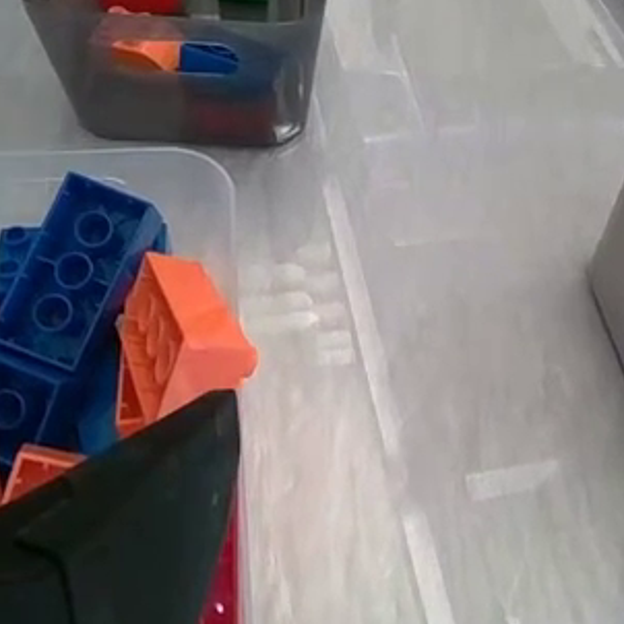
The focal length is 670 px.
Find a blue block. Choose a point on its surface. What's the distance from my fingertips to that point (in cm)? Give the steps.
Where the fingertips would meet: at (443, 430), depth ~ 10.9 cm
Blue block: at (102, 224), depth ~ 24.0 cm
Forward = object depth - fingertip depth = 24.0 - 10.9 = 13.1 cm
Right of the fingertips ~ -10.9 cm
Down from the fingertips ~ -5.1 cm
Distance = sqrt(forward**2 + right**2 + down**2) = sqrt(13.1**2 + (-10.9)**2 + (-5.1)**2) = 17.8 cm
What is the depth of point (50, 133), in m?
0.366
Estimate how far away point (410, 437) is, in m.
0.288
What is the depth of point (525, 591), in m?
0.258
